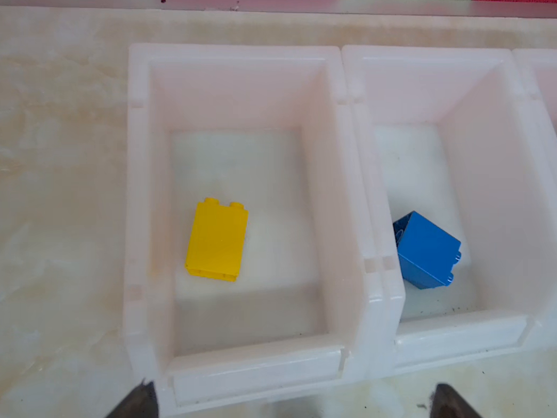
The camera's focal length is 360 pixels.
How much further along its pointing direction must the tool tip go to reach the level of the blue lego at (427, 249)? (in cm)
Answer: 13.4 cm ahead.
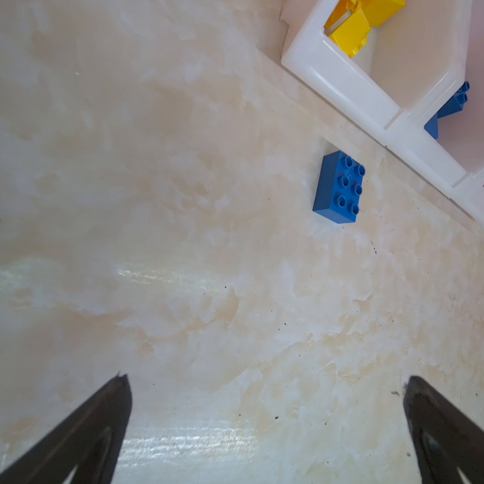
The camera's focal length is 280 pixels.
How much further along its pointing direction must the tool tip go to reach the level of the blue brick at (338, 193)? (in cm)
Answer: 15.2 cm ahead.
